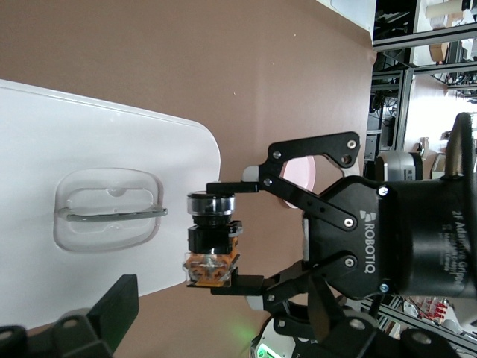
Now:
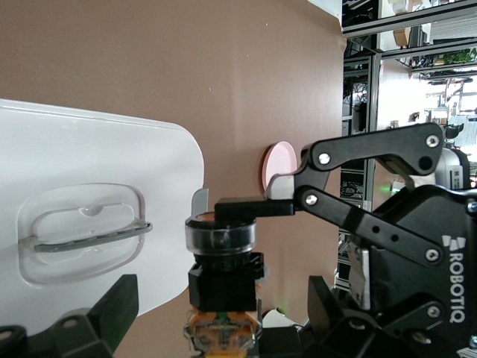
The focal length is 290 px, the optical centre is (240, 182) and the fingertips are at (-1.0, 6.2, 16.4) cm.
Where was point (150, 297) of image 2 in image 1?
[162, 278]
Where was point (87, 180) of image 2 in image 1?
[115, 164]
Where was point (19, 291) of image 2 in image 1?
[51, 253]
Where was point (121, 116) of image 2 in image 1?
[150, 112]
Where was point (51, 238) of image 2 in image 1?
[81, 211]
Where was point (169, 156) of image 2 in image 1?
[188, 150]
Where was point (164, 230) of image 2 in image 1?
[178, 217]
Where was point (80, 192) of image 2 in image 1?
[109, 175]
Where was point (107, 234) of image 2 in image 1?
[128, 213]
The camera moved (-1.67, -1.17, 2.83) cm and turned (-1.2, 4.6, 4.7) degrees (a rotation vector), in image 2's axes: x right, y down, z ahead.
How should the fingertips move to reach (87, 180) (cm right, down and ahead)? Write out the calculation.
In image 1: (115, 164)
Lens distortion: small
With the camera's turn undone = (115, 164) rotated by (1.2, -4.6, -4.7) degrees = (85, 169)
Parallax in y = 169 - 180 = -11 px
Pixels from centre = 169 - 182 = -13 px
Depth = (focal length * move down - pixels from centre * move ahead) / parallax = (290 * (-1.17) - (-13) * 2.83) / (-11) = (-339.3 - (-36.79)) / (-11) = -302.51 / (-11) = 27.5 cm
Right of the camera ≈ -14.7 cm
Down from the camera ≈ -0.2 cm
From the fingertips = (right, down, depth) - fingertips = (-14.7, -0.2, 27.5) - (-1.0, 6.2, 16.4) = (-13.7, -6.4, 11.1) cm
Between the fingers? no
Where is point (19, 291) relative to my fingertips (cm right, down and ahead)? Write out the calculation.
In image 1: (51, 253)
Lens distortion: small
With the camera's turn undone = (51, 253) rotated by (1.2, -4.6, -4.7) degrees = (24, 267)
Parallax in y = 267 - 291 = -24 px
Pixels from centre = 267 - 182 = 85 px
Depth = (focal length * move down - pixels from centre * move ahead) / parallax = (290 * (-1.17) - 85 * 2.83) / (-24) = (-339.3 - 240.55) / (-24) = -579.85 / (-24) = 24.2 cm
Right of the camera ≈ -18.7 cm
Down from the camera ≈ 9.2 cm
From the fingertips = (right, down, depth) - fingertips = (-18.7, 9.2, 24.2) - (-1.0, 6.2, 16.4) = (-17.7, 3.0, 7.8) cm
Between the fingers? no
